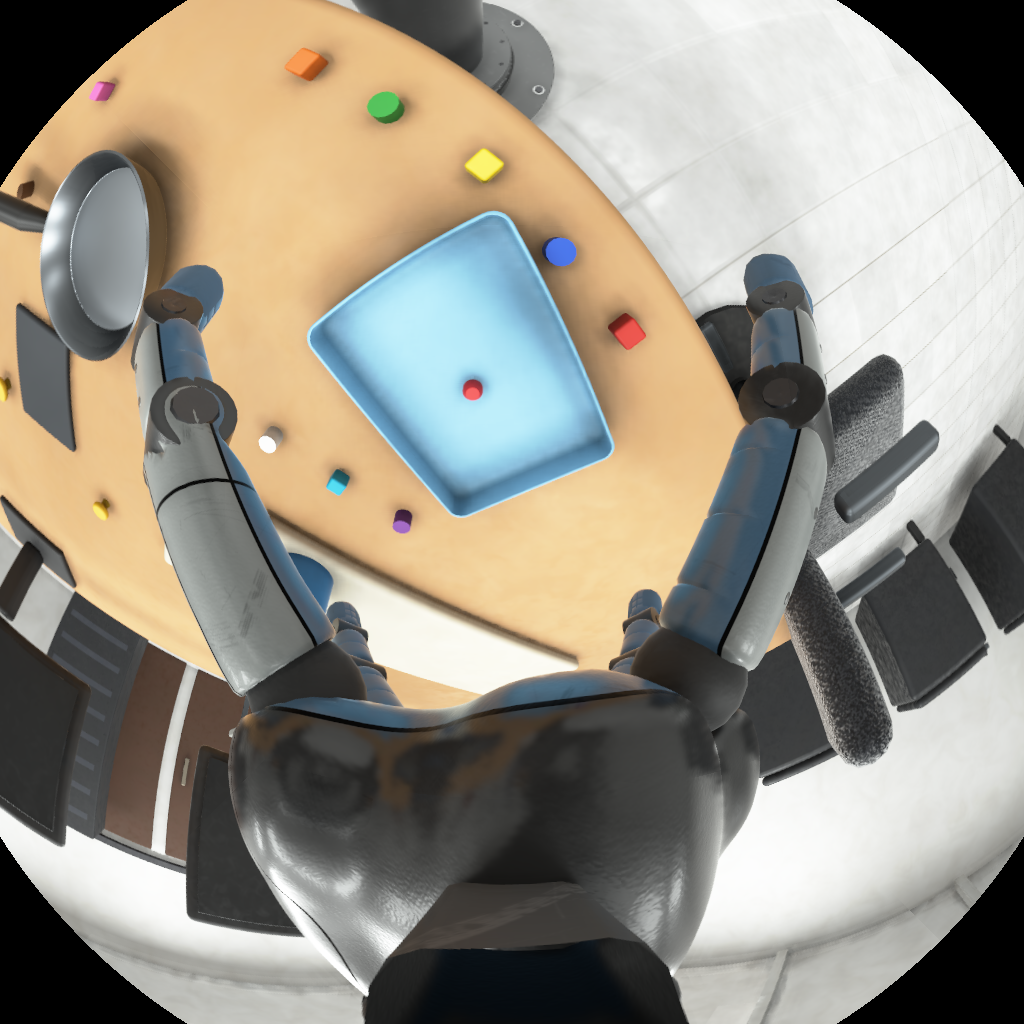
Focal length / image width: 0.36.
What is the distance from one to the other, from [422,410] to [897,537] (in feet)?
12.203

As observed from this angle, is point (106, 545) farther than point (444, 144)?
Yes

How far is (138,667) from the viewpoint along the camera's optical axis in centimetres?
204.9

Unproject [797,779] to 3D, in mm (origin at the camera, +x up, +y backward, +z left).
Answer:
(-2830, -2264, -3020)

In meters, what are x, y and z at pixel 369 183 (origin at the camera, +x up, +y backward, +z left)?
(0.165, -0.121, 0.072)

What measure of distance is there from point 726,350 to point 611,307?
0.966 meters

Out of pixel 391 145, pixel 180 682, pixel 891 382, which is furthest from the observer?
pixel 180 682

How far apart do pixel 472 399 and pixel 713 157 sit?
1046 mm

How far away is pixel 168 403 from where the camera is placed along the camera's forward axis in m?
0.039

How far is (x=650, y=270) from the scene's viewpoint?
0.164m

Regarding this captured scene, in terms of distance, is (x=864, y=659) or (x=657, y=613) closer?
(x=657, y=613)

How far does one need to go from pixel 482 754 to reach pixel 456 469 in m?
0.235

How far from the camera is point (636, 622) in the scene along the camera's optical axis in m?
0.156

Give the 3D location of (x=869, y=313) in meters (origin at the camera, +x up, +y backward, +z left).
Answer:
(0.744, -0.745, -1.340)

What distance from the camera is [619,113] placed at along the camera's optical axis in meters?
0.460

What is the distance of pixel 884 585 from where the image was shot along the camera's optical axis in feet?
5.595

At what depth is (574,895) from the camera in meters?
0.014

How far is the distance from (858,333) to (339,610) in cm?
169.6

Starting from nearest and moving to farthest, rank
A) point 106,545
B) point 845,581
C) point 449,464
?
point 449,464 < point 106,545 < point 845,581

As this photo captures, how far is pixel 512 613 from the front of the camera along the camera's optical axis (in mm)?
399

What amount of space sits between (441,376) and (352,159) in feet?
0.460

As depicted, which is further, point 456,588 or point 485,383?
point 456,588

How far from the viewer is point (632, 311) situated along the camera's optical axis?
0.182 meters
